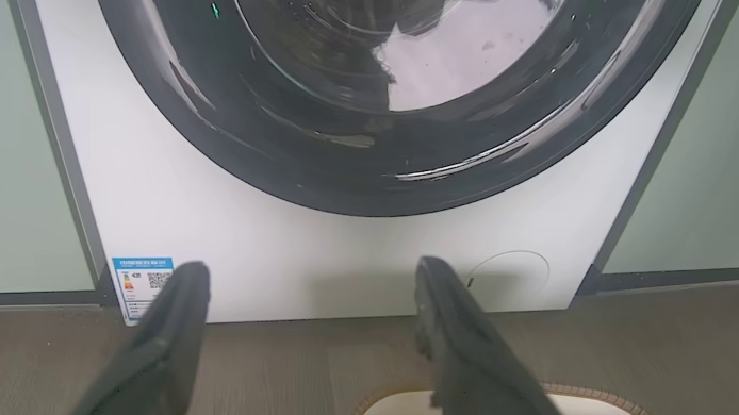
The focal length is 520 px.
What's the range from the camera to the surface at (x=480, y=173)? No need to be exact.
The depth is 52 cm.
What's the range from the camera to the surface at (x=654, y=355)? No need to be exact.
The depth is 74 cm.
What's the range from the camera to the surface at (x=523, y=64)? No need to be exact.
The depth is 47 cm.
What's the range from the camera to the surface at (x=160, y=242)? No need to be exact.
The depth is 56 cm.
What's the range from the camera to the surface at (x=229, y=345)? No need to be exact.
The depth is 67 cm.
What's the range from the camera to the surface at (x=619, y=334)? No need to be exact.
The depth is 76 cm.
